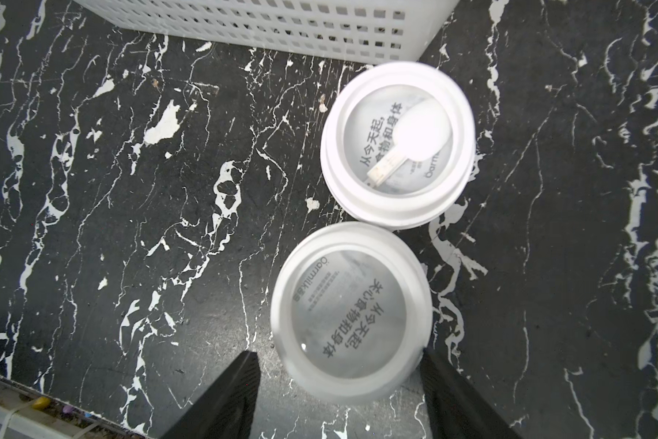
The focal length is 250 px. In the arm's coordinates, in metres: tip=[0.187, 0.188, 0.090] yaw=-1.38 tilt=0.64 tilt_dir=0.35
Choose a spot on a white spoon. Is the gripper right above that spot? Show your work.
White spoon: at (422, 127)
Where the gripper would land: (355, 319)
Offset right in the picture ≈ 0.036 m
Offset up in the picture ≈ 0.094 m
Picture right, in the arm's axes = (cos(yaw), sin(yaw)) = (cos(-1.38), sin(-1.38)) = (0.190, -0.982)
Picture up, in the arm's axes = (-sin(yaw), cos(yaw)) = (0.982, 0.190)
Move = offset right × picture right + offset up × picture up = 0.036 × (0.190, -0.982) + 0.094 × (0.982, 0.190) = (0.099, -0.017) m
Goal = tip + move = (0.187, 0.188) + (0.099, -0.017) = (0.286, 0.171) m
Length of the move = √(0.099² + (-0.017)²) = 0.100 m
Lined up (within 0.02 m)? 0.100 ≥ 0.02, so no
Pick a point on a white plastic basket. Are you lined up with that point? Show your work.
White plastic basket: at (374, 32)
Where the gripper would land: (355, 319)
Offset right in the picture ≈ 0.016 m
Offset up in the picture ≈ 0.165 m
Picture right, in the arm's axes = (cos(yaw), sin(yaw)) = (cos(-1.38), sin(-1.38)) = (0.190, -0.982)
Picture up, in the arm's axes = (-sin(yaw), cos(yaw)) = (0.982, 0.190)
Move = offset right × picture right + offset up × picture up = 0.016 × (0.190, -0.982) + 0.165 × (0.982, 0.190) = (0.165, 0.016) m
Goal = tip + move = (0.187, 0.188) + (0.165, 0.016) = (0.352, 0.204) m
Length of the move = √(0.165² + 0.016²) = 0.166 m
Lined up (within 0.02 m)? 0.166 ≥ 0.02, so no
